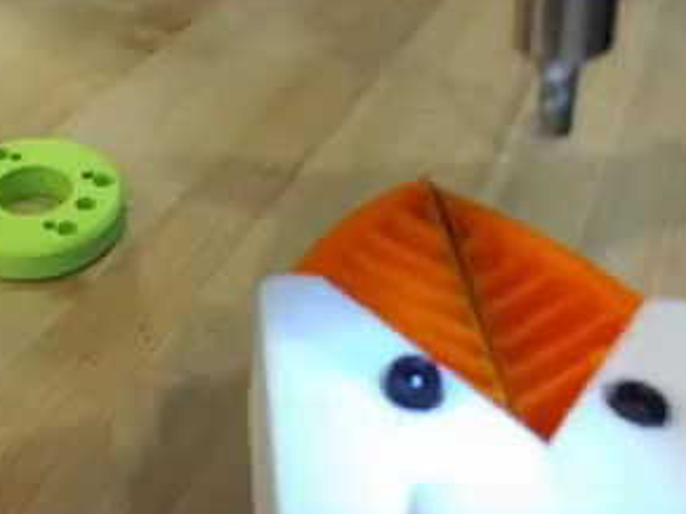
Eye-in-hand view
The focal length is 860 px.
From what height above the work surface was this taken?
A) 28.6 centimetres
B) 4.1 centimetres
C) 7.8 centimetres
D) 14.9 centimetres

A)

